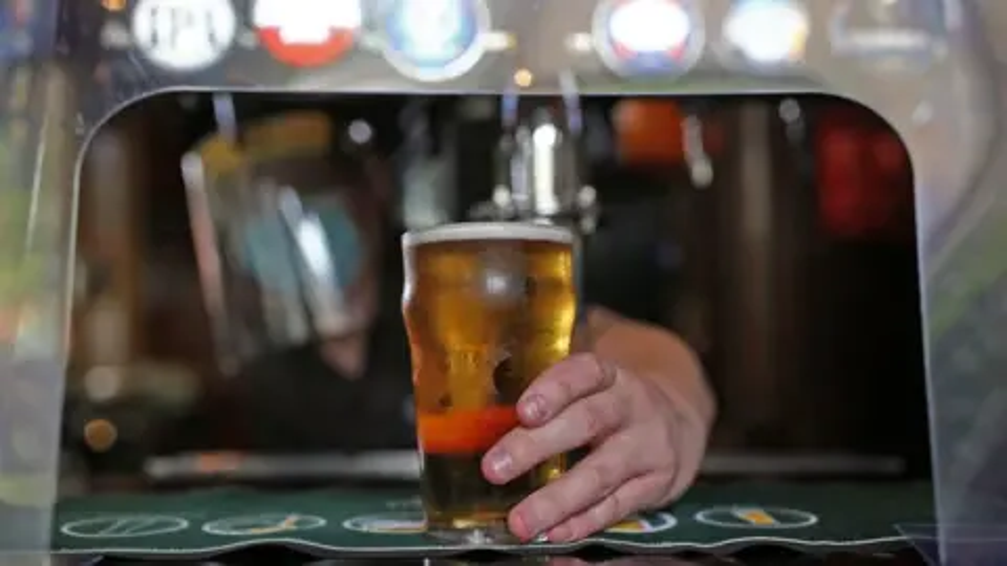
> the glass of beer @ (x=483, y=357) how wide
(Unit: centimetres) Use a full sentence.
From the image, the width of the glass of beer @ (x=483, y=357) is estimated at 7.0 centimetres.
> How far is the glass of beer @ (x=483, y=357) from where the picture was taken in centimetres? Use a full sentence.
The glass of beer @ (x=483, y=357) lies at roughly 95.9 centimetres from the camera.
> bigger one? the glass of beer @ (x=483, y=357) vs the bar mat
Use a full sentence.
Taking the glass of beer @ (x=483, y=357) and the bar mat at their real sizes, the bigger is the bar mat.
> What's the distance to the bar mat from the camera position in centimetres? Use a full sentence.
The image puts the bar mat at a depth of 102.0 centimetres.
